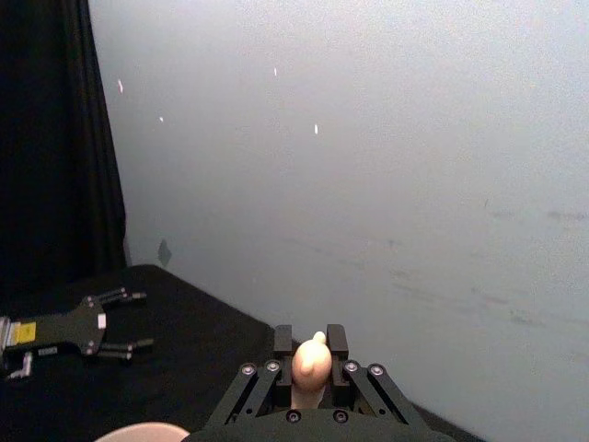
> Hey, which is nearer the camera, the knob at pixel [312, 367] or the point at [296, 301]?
knob at pixel [312, 367]
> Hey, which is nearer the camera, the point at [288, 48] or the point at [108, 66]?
point at [288, 48]
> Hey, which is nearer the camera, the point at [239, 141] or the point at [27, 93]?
point at [239, 141]
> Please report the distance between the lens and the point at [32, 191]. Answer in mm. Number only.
891
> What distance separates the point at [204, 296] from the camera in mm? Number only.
777
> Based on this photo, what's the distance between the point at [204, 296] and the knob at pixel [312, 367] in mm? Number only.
675
